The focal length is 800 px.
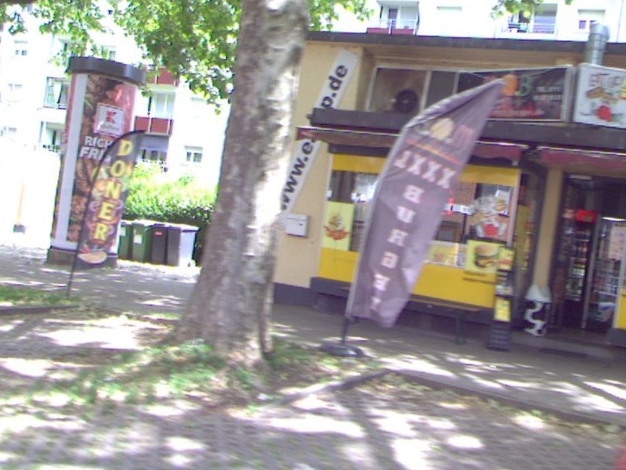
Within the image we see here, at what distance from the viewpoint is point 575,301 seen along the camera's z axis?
13939mm

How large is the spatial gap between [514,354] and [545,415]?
3.60 m

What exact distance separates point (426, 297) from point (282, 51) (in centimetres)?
536

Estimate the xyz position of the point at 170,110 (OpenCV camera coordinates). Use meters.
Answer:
(-8.58, -7.30, 49.86)

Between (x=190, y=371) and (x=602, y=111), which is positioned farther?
(x=602, y=111)

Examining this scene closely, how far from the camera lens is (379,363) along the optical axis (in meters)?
8.20

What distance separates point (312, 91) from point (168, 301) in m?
4.10

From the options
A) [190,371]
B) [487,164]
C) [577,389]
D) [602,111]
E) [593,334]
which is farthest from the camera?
[593,334]

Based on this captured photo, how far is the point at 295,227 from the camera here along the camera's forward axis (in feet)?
43.5

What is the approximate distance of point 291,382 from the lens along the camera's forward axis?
718 cm

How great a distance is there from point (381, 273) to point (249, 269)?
1.81 m

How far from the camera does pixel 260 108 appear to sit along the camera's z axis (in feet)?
23.0

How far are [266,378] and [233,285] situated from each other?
0.84 metres

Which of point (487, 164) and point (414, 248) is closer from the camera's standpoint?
point (414, 248)

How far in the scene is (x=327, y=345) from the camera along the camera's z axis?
832 centimetres

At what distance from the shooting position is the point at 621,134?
10003mm

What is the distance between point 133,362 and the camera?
699 centimetres

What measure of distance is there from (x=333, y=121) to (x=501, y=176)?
2.58m

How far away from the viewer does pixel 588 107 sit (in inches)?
399

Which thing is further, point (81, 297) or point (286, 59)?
point (81, 297)

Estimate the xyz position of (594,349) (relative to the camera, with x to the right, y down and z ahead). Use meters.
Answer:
(3.89, 1.52, 10.80)

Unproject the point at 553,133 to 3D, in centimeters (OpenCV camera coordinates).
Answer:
(316, -128, 1039)

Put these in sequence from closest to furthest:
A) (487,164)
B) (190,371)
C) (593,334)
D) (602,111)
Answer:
(190,371) < (602,111) < (487,164) < (593,334)
